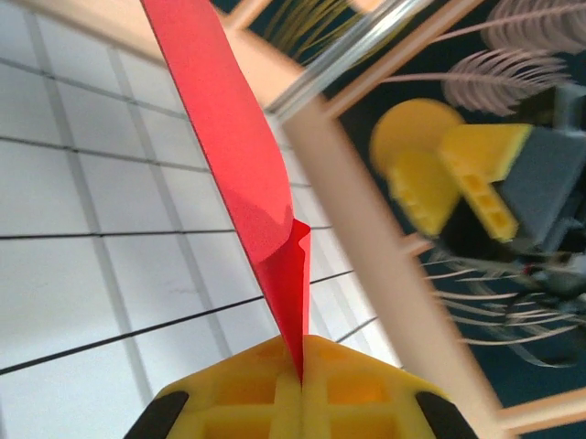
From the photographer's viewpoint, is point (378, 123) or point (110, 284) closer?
point (110, 284)

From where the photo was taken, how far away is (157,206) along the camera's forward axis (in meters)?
0.419

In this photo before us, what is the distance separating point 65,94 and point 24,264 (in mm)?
216

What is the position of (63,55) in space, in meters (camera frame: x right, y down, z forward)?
(-0.271, -0.198, 0.427)

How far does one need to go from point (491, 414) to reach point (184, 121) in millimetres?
733

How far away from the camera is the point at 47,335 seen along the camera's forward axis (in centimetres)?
26.7

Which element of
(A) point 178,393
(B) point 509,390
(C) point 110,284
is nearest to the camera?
(A) point 178,393

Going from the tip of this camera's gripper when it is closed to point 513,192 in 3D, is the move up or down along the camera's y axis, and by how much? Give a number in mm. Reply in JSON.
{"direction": "up", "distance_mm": 48}

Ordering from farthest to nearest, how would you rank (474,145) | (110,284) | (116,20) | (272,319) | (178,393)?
1. (116,20)
2. (272,319)
3. (110,284)
4. (474,145)
5. (178,393)

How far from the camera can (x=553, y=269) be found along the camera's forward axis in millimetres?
194

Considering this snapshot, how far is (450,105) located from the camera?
70.4 centimetres

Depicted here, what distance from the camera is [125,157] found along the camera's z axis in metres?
0.420

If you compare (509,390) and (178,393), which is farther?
(509,390)

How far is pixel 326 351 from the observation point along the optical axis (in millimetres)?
80

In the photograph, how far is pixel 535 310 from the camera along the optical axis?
620 millimetres

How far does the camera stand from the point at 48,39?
42.1 cm

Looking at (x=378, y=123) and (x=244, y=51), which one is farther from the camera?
(x=378, y=123)

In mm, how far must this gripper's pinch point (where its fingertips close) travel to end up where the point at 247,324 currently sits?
354

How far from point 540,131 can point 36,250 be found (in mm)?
356

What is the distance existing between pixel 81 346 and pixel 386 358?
52.5cm

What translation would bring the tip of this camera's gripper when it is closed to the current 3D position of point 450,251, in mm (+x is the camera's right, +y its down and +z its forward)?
(105, -15, 146)

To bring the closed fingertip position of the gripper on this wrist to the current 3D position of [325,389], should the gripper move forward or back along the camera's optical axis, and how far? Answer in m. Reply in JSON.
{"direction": "back", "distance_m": 0.027}

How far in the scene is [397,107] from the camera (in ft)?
2.472

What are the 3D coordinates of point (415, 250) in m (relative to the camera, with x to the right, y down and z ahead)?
(0.248, 0.057, 0.725)

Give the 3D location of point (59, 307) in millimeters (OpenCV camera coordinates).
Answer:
(-183, 68, 284)

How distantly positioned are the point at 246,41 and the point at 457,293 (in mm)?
613

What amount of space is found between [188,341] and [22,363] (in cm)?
13.9
